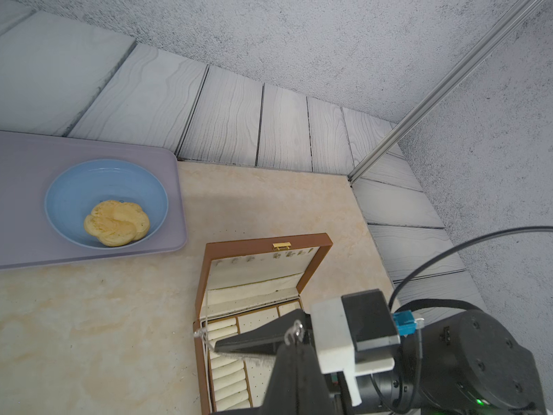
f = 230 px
From this vantage point, how far off is the spot at <70, 197>? Give it in cm. Answer in JSON.
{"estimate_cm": 47.4}
From this vantage point, how far off is the spot at <465, 27>? Give it in cm. Answer in JSON.
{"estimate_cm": 56.3}
From this vantage point, how far off is the spot at <163, 377>? Give it in cm. Answer in JSON.
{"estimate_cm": 40.8}
From this vantage point, how far off is the spot at <303, 193>? Give it in cm. Answer in JSON.
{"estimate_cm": 78.2}
From this vantage point, how far off is the spot at <28, 264>? Give it in cm. Answer in JSON.
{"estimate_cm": 40.6}
